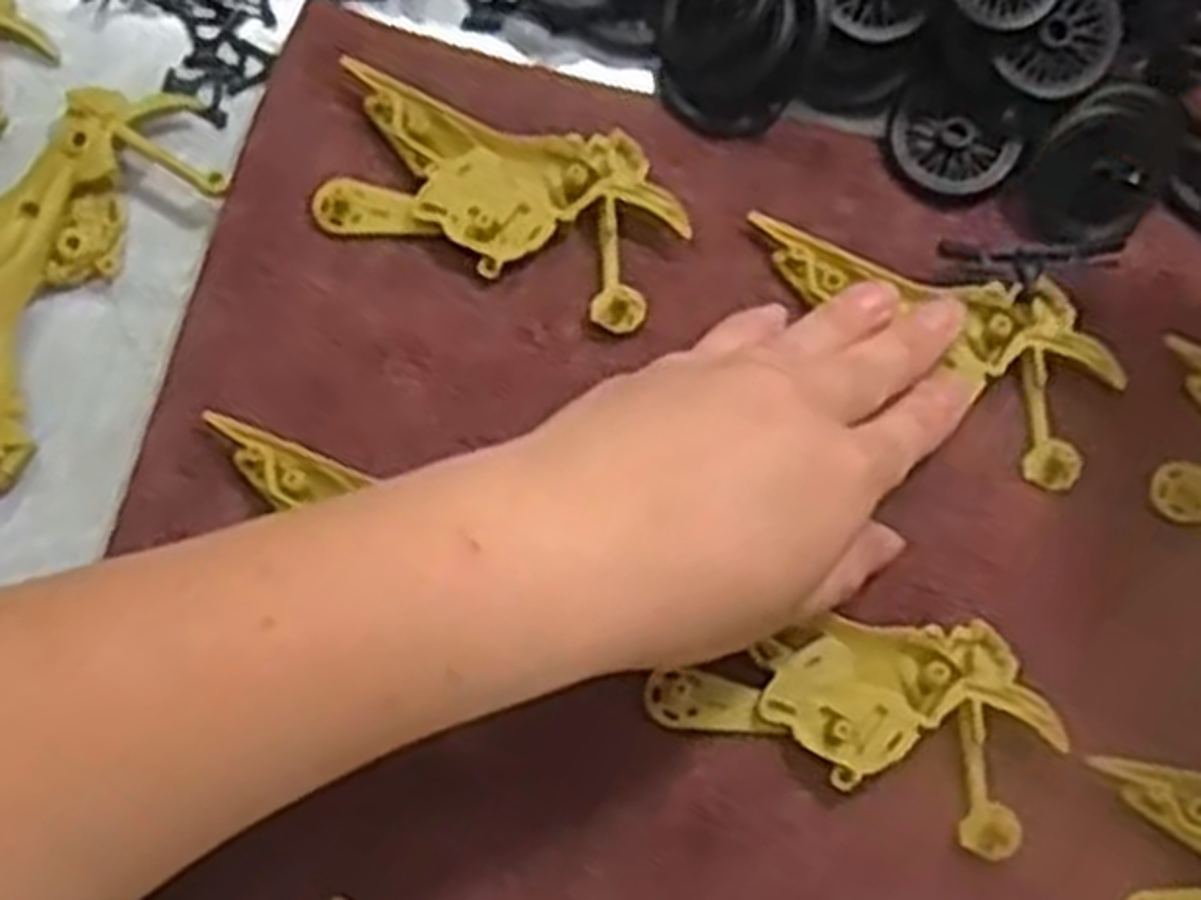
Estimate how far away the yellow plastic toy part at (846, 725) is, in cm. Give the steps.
Opposite edges: (644, 685), (1021, 841)
Actual size ~ 10.5 cm
Size in pixels = sqrt((1021 - 644)**2 + (841 - 685)**2) = 408 px
Focal length ~ 1540 px
Distance from the camera = focal length * actual size / size in pixels = 1540 * 10.5 / 408 = 39.6 cm
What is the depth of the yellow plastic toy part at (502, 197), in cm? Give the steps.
Opposite edges: (363, 111), (692, 231)
Actual size ~ 9.9 cm
Size in pixels = sqrt((692 - 363)**2 + (231 - 111)**2) = 350 px
Distance from the camera = focal length * actual size / size in pixels = 1540 * 9.9 / 350 = 43.6 cm
